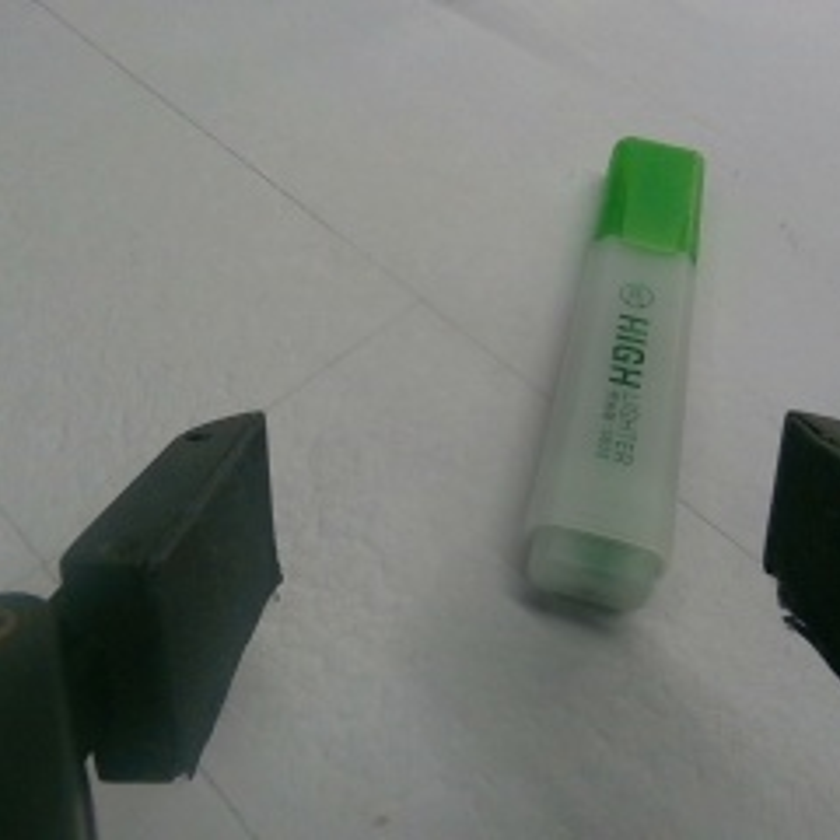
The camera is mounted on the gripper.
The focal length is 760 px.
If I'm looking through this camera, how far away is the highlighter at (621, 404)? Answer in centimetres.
14.3 centimetres
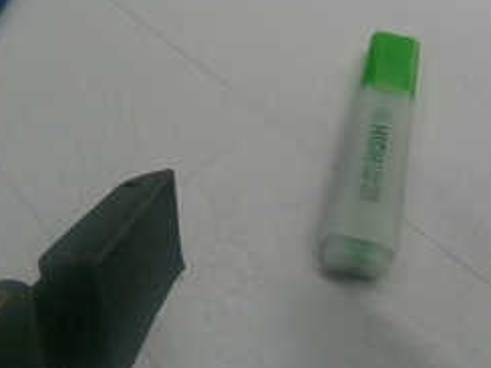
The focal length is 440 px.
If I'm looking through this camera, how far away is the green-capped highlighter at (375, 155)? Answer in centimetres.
16.2 centimetres
